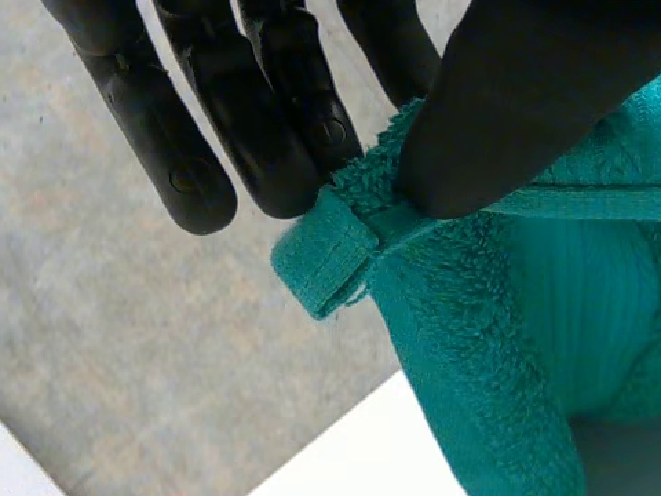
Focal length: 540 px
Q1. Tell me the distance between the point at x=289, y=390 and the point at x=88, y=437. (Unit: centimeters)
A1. around 23.1 centimeters

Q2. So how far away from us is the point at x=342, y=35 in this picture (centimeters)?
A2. around 64.0 centimeters

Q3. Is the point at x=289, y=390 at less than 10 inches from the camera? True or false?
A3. false

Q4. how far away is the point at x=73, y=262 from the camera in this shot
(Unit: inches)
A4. around 24.1 inches

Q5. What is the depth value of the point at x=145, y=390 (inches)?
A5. around 24.9 inches

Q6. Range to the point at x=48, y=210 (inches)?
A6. around 23.9 inches

